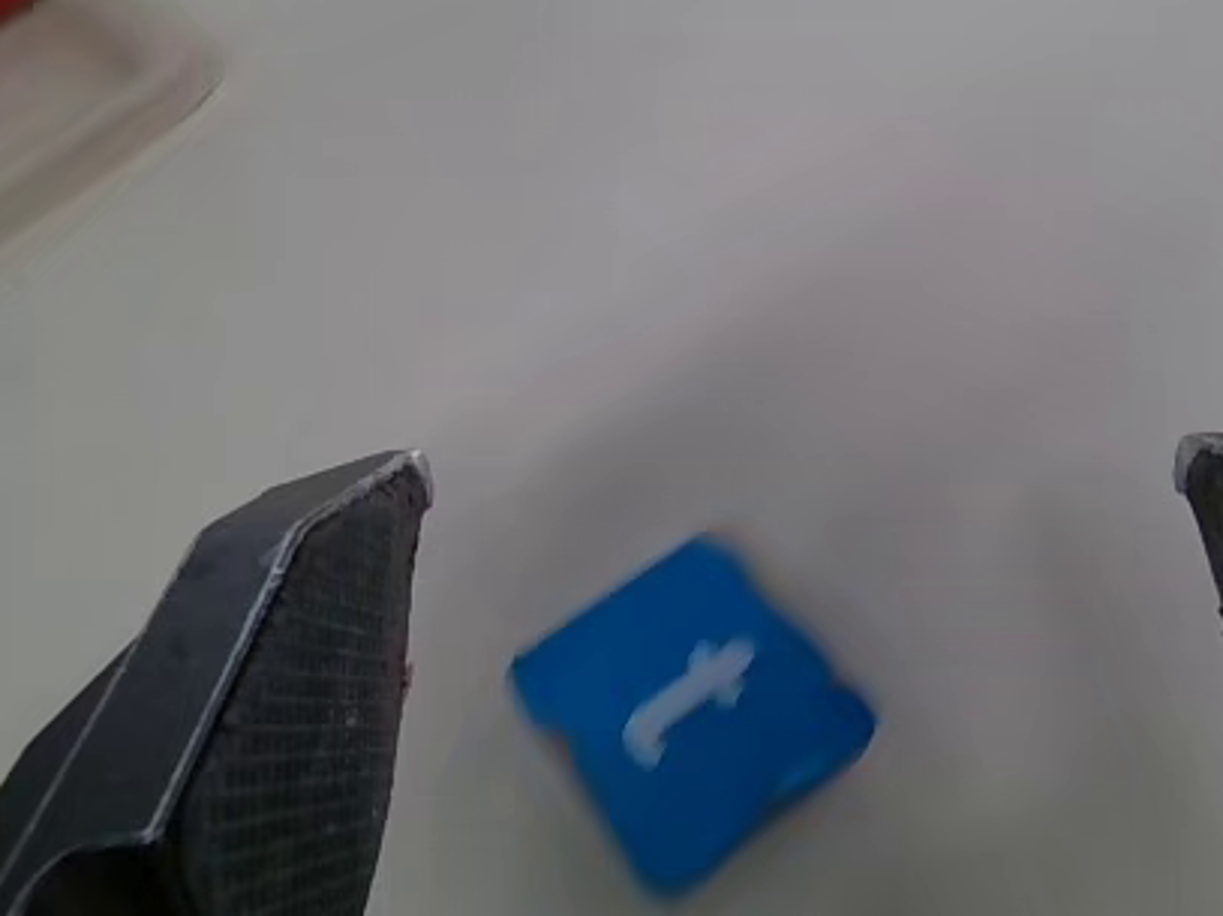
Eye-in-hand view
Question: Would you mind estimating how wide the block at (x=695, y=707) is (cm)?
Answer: 3 centimetres.

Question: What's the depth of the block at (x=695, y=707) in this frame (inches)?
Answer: 5 inches.

